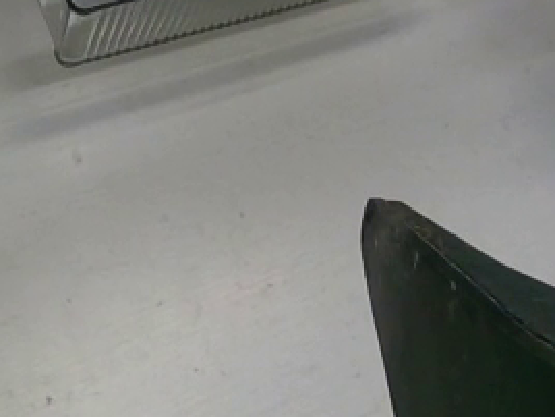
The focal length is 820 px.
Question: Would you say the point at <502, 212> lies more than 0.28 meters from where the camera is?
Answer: Yep.

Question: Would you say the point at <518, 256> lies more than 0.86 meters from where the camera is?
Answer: Nope.

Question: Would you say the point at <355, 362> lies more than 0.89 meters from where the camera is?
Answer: Nope.

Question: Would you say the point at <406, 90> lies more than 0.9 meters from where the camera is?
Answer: Nope.

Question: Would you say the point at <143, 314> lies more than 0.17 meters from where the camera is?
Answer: Yep.

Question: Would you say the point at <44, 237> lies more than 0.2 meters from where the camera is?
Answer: Yep.

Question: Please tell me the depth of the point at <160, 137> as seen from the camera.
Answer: 0.423 meters.

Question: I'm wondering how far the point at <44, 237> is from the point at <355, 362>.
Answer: 0.164 meters.

